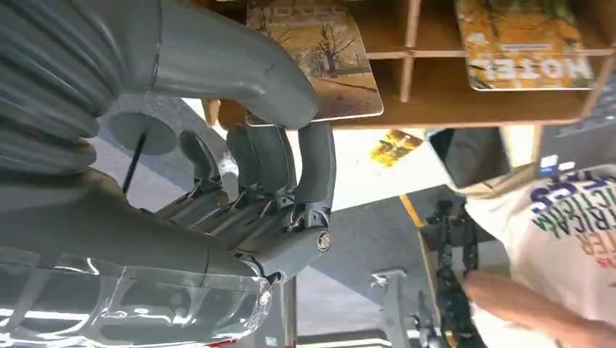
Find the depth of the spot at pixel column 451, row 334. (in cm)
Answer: 165.2 cm.
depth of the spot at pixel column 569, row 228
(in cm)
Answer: 58.2 cm.
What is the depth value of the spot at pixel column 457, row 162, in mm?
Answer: 410 mm.
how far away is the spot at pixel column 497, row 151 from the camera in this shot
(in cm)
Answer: 39.5 cm.
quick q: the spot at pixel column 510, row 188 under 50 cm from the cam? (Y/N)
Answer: N.
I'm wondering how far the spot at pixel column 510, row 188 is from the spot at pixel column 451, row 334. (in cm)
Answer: 129.0 cm.
